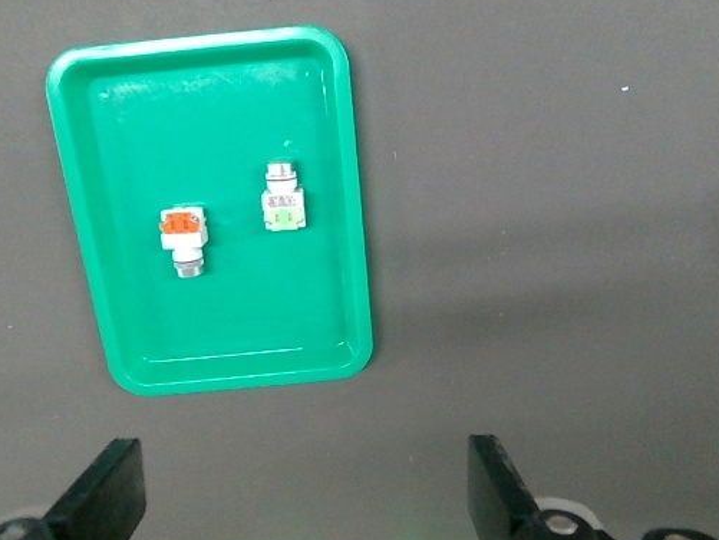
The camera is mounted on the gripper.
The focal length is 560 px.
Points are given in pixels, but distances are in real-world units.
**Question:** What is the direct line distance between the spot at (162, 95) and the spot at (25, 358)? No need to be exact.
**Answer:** 31cm

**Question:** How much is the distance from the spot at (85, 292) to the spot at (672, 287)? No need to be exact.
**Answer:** 60cm

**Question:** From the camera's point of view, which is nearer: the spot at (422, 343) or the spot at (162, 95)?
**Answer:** the spot at (162, 95)

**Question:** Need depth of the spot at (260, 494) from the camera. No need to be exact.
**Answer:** 63cm

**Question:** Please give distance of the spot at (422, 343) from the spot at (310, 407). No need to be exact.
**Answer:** 14cm

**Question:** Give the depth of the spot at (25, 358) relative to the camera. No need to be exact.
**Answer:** 57cm

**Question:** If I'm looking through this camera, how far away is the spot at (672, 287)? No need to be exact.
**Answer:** 58cm

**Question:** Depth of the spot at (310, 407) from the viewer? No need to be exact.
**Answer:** 60cm

